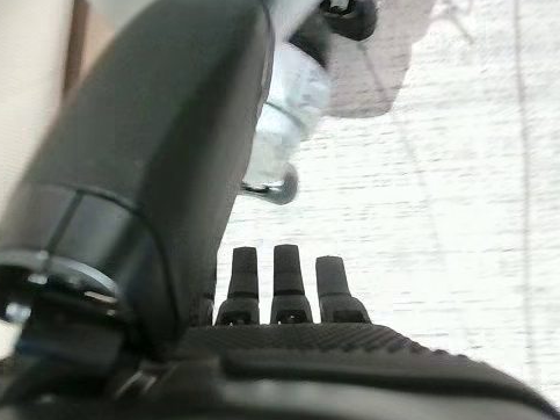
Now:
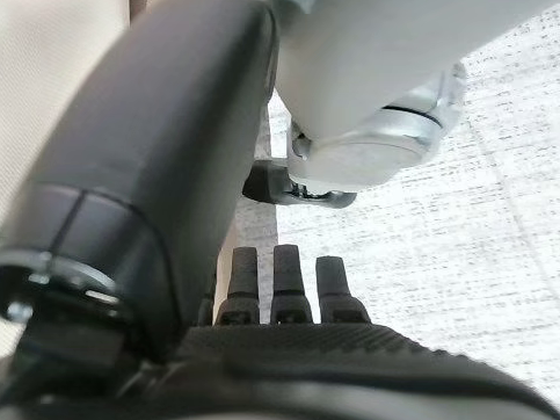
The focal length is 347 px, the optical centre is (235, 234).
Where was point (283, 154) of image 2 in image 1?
hidden
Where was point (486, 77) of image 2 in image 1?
[427, 100]
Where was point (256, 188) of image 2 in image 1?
hidden
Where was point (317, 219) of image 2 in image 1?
[257, 213]
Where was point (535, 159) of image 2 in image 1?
[457, 183]
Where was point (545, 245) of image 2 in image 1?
[455, 262]
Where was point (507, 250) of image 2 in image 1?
[421, 262]
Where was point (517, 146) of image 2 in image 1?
[444, 169]
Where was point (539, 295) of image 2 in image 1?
[443, 307]
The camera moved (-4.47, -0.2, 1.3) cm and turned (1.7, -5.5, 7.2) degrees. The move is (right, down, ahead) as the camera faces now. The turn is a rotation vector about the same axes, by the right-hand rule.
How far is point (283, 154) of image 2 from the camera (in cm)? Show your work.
In image 1: hidden, so can't triangulate
Estimated depth ≈ 58.3 cm
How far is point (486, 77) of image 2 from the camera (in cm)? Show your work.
In image 1: (427, 100)
Lens distortion: small
Without the rotation = (427, 100) rotated by (-1.7, 5.5, -7.2) degrees = (451, 78)
Disparity in x = 451 − 486 = -35 px
Pixels from centre = 451 − 235 = 216 px
Depth = (focal length × move right − pixels from centre × move ahead) / disparity = (347 × (-4.47) − 216 × 1.3) / (-35) = (-1551.09 − 280.8) / (-35) = -1831.89 / (-35) = 52.3 cm
